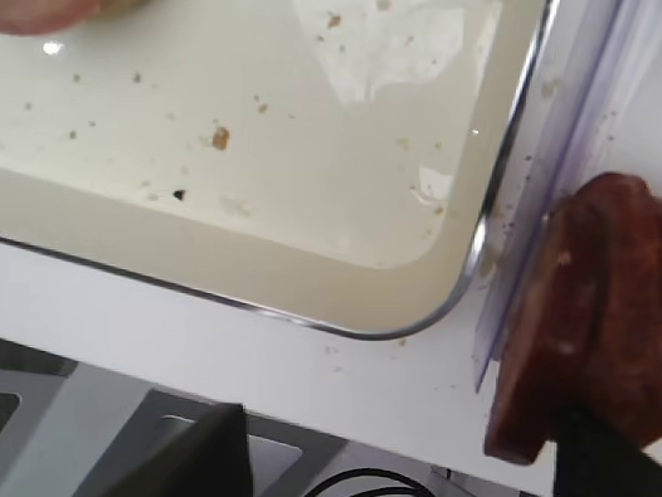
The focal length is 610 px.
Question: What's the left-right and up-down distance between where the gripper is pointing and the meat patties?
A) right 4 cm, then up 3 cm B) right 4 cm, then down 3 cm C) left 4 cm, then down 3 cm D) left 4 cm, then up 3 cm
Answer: A

